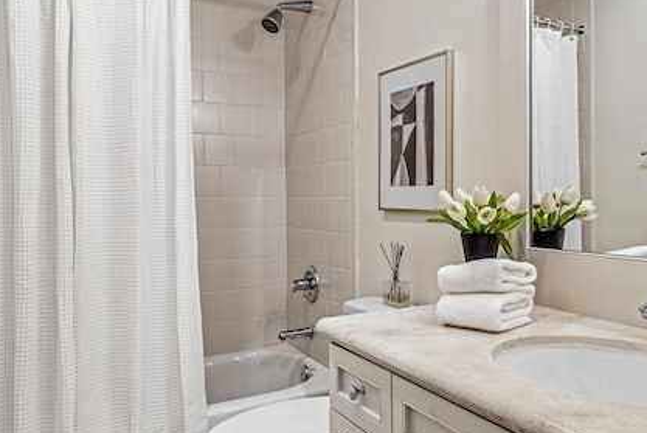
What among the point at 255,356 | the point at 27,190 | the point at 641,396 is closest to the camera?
the point at 641,396

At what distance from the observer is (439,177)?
69.9 inches

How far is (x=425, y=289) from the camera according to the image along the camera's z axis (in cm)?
185

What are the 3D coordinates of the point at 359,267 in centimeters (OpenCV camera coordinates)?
(16, 22, 229)

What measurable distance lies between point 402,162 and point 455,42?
0.47 meters

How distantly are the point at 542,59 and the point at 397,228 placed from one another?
0.84 m

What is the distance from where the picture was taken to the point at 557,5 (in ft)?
4.41

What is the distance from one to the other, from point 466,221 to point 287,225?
1.79 m

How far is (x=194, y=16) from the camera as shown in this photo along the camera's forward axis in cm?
277

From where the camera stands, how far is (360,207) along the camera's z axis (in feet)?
7.47

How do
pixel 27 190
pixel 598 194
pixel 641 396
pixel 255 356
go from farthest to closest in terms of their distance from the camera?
pixel 255 356, pixel 27 190, pixel 598 194, pixel 641 396

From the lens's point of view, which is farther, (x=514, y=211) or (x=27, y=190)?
(x=27, y=190)

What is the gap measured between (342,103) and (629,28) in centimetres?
137

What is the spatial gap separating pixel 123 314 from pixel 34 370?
31 centimetres

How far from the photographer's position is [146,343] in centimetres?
208

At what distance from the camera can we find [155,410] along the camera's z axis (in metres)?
2.09

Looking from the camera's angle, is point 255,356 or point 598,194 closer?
point 598,194

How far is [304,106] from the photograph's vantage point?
2.76 meters

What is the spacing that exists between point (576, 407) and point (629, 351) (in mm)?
411

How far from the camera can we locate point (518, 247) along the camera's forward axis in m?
1.45

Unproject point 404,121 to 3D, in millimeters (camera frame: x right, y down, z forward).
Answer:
(299, -346, 1964)

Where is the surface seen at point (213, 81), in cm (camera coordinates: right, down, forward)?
(-54, -68, 282)

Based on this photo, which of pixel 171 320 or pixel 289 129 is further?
pixel 289 129
